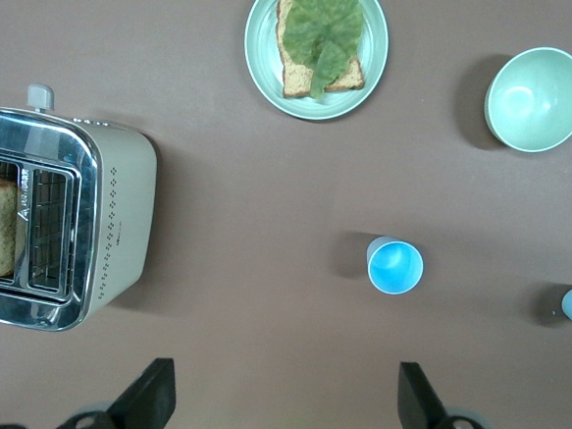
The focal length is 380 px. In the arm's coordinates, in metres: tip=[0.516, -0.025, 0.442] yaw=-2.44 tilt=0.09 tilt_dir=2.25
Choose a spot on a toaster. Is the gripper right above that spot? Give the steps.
Toaster: at (82, 173)
Going straight down, the gripper lands at: (305, 227)
Offset right in the picture ≈ -0.238 m
Offset up in the picture ≈ 0.094 m
Picture right, in the arm's axes = (cos(yaw), sin(yaw)) = (cos(-2.44), sin(-2.44)) = (-0.764, -0.645)
Picture up, in the arm's axes = (-sin(yaw), cos(yaw)) = (0.645, -0.764)
Move = offset right × picture right + offset up × picture up = -0.238 × (-0.764, -0.645) + 0.094 × (0.645, -0.764) = (0.242, 0.082) m
New position = tip + move = (0.516, -0.025) + (0.242, 0.082) = (0.758, 0.057) m
Distance to move = √(0.242² + 0.082²) = 0.256 m
Lined up (within 0.02 m)? 0.256 ≥ 0.02, so no
